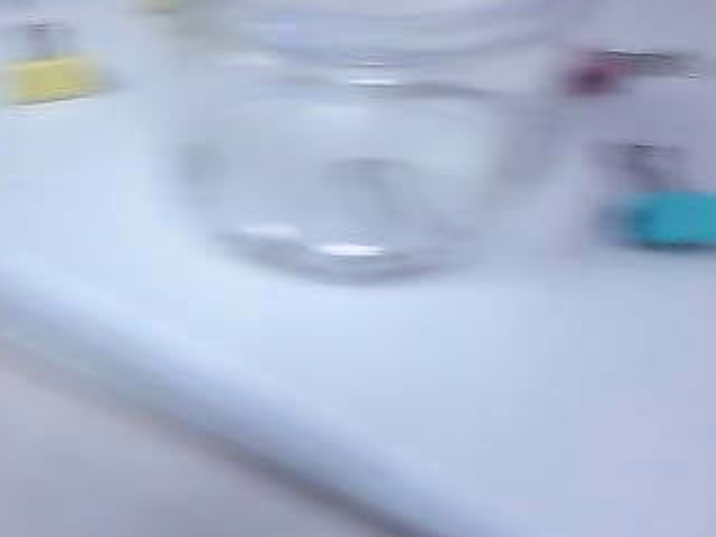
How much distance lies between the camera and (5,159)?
10.64 inches

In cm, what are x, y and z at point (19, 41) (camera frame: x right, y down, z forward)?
(-11.1, -7.4, 32.3)

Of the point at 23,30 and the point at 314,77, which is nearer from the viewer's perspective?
the point at 314,77

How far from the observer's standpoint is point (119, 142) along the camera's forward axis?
0.920 feet

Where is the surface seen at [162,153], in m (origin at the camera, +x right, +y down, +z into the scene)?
(-0.054, -0.032, 0.278)

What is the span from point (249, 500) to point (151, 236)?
0.240 feet

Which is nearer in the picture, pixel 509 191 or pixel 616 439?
pixel 616 439

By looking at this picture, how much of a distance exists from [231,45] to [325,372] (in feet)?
0.252

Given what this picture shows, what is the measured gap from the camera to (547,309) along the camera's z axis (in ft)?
0.783

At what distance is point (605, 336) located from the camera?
233 millimetres

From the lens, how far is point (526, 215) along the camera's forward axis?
0.266 metres

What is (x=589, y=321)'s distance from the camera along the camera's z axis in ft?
0.776

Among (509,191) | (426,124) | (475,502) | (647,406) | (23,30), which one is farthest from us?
(23,30)

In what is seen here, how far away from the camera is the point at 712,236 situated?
0.834 feet

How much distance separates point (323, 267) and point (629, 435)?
0.078 metres

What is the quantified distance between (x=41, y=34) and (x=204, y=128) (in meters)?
0.081

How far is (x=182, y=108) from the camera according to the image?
296 millimetres

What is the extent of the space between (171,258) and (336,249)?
0.041m

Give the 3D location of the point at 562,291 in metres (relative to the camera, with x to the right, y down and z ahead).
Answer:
(0.047, 0.005, 0.243)

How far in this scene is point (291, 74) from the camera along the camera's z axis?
22.8 centimetres

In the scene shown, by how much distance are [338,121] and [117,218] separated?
75mm

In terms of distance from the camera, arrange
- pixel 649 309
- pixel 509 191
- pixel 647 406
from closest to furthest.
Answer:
pixel 647 406
pixel 649 309
pixel 509 191
